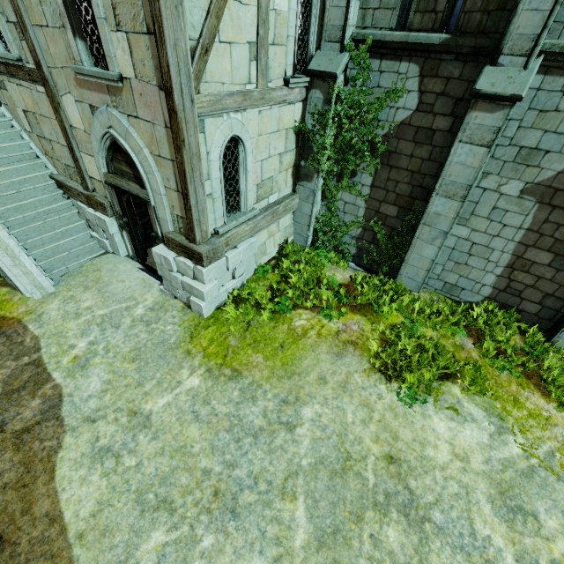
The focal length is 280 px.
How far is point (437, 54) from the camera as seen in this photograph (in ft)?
19.6

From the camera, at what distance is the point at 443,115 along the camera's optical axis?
6348mm

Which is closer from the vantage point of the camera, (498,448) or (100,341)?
(498,448)

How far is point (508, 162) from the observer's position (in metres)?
6.08

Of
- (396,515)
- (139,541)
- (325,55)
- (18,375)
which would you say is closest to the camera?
(139,541)

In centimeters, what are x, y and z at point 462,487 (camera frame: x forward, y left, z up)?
(459, -293, -335)

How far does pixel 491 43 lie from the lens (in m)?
5.38

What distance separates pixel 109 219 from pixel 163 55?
4971mm

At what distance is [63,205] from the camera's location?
8.62 meters

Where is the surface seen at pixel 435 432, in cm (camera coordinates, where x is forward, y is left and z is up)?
(516, -282, -275)

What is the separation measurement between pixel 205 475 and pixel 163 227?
5.18 meters

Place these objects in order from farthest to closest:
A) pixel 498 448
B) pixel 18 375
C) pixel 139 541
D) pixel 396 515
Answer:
pixel 18 375
pixel 498 448
pixel 396 515
pixel 139 541

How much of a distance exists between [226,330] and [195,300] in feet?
3.43

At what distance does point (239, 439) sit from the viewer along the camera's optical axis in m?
5.08

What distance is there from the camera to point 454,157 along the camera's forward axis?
20.1 ft

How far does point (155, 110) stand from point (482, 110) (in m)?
6.21

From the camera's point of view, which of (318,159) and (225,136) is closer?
(225,136)

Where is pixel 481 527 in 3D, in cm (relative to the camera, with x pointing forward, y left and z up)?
(423, -300, -369)

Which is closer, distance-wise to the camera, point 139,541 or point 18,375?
point 139,541

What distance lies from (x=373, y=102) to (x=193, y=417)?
800 centimetres

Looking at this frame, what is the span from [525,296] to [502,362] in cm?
204

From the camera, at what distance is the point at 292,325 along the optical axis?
6.89 metres

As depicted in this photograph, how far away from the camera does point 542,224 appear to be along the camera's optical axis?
20.4ft
